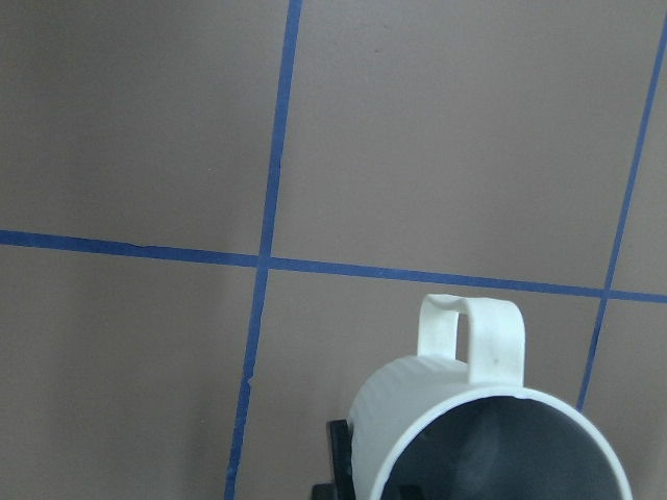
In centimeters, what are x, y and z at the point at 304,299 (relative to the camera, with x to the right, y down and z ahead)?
(-2.5, 4.0, 41.7)

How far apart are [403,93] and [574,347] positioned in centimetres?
34.3

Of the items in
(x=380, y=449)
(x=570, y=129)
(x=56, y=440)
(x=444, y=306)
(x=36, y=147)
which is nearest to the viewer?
(x=380, y=449)

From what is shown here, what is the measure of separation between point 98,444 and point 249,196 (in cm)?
22.6

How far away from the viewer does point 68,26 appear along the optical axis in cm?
32.3

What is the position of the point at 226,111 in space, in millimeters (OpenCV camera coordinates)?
(-82, -107, 369)

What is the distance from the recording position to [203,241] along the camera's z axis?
1.243 feet

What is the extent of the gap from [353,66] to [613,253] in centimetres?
35.9

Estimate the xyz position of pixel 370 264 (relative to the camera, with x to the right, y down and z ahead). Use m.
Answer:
(0.033, 0.010, 0.433)

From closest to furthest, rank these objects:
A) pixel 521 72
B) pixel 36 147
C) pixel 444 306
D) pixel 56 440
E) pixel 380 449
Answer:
pixel 380 449 < pixel 444 306 < pixel 36 147 < pixel 56 440 < pixel 521 72

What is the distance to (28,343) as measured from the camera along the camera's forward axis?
0.347 m

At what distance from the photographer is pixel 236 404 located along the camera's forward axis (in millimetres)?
411

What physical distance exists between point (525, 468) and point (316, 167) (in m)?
0.274

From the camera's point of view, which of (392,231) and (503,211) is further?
(503,211)

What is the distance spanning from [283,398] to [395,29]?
0.329 metres

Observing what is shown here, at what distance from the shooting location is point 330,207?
41.1 centimetres

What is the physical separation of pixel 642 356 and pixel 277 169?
499mm

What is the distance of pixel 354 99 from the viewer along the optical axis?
40.2 centimetres

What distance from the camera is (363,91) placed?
40.3cm

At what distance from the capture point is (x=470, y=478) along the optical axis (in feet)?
0.709

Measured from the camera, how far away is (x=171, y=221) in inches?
14.49

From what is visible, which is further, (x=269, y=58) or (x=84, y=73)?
(x=269, y=58)

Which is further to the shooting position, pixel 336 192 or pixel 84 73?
pixel 336 192
